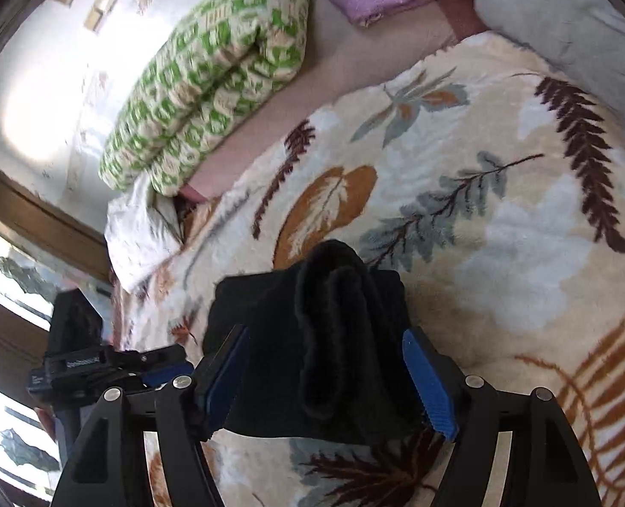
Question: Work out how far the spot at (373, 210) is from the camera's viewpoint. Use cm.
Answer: 23.9 centimeters

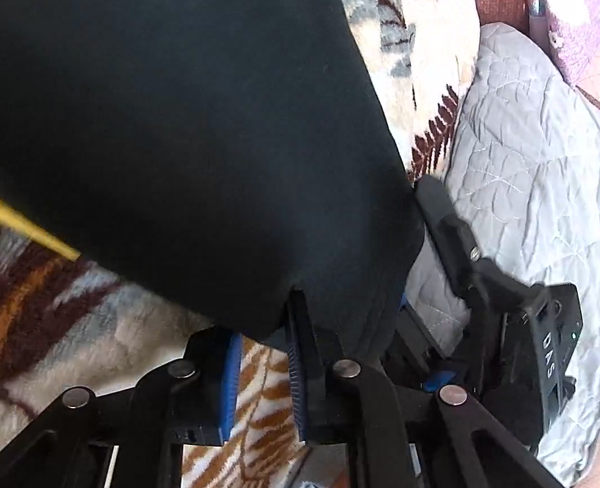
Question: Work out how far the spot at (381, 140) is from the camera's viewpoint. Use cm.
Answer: 14.6 centimeters

